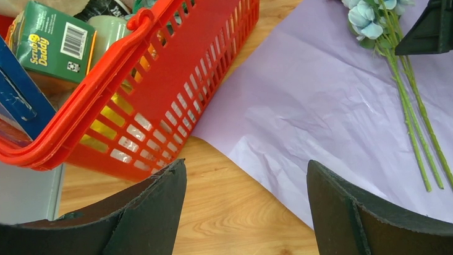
If a printed copy of the photo were rotated by 180 degrees once, where would the lilac paper at column 304, row 106 be, left or right?
Answer:
left
With columns numbered from the right edge, is the column shift that would bring the red basket at column 142, row 116 to the centre positive or negative?
Answer:
negative
Want the lilac paper at column 304, row 106 closer to the image centre? Push it from which side, left or right?
Answer:
right
